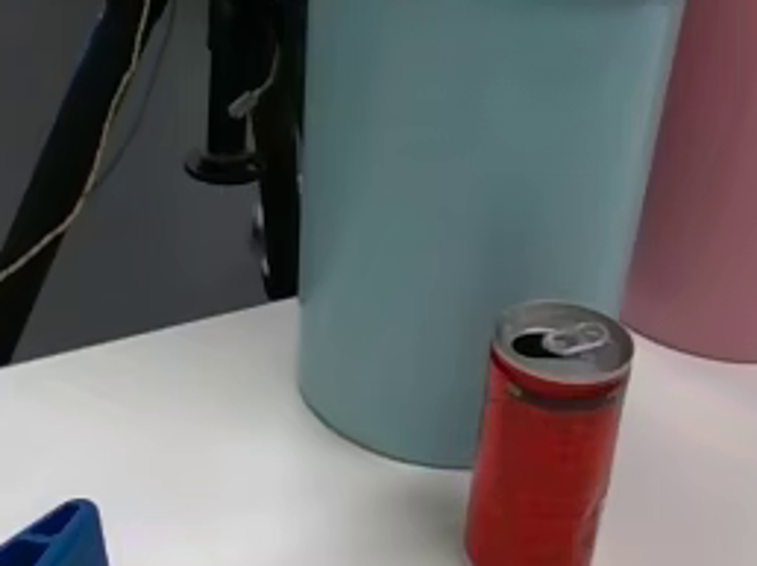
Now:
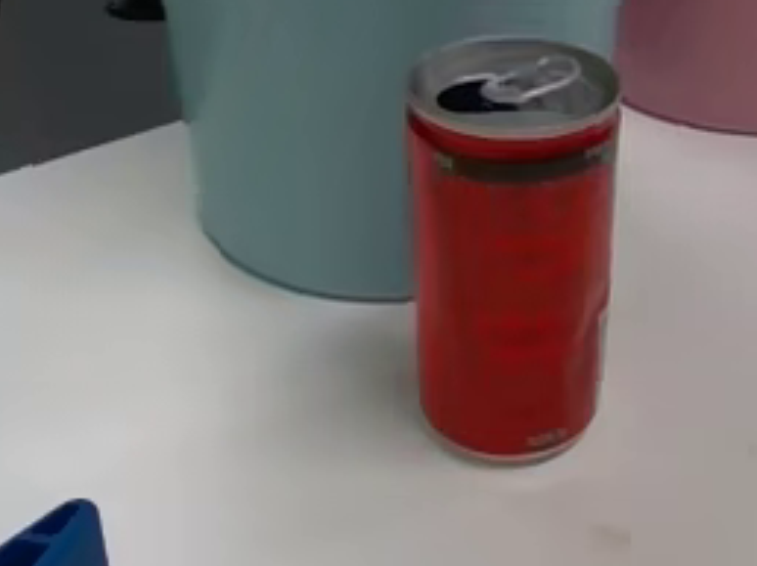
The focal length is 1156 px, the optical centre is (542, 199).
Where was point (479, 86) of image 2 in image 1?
[540, 338]
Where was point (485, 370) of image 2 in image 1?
[520, 531]
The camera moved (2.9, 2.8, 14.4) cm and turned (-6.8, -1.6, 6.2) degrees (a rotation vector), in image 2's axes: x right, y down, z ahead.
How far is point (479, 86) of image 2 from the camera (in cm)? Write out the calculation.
Same point in image 1: (540, 338)
Lens distortion: small
Without the rotation = (540, 338) rotated by (6.8, 1.6, -6.2) degrees = (580, 198)
Parallax in y = 198 - 86 = 112 px
Pixels from centre = 198 - 199 = -1 px
Depth = (focal length * move down - pixels from centre * move ahead) / parallax = (1156 * 2.8 - (-1) * 14.4) / 112 = (3236.8 - (-14.4)) / 112 = 3251.2 / 112 = 29.0 cm
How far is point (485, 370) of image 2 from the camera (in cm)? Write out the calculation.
Same point in image 1: (520, 531)
Lens distortion: small
Without the rotation = (520, 531) rotated by (6.8, 1.6, -6.2) degrees = (580, 386)
Parallax in x = 580 - 485 = 95 px
Pixels from centre = 580 - 542 = 38 px
Depth = (focal length * move right - pixels from centre * move ahead) / parallax = (1156 * 2.9 - 38 * 14.4) / 95 = (3352.4 - 547.2) / 95 = 2805.2 / 95 = 29.5 cm
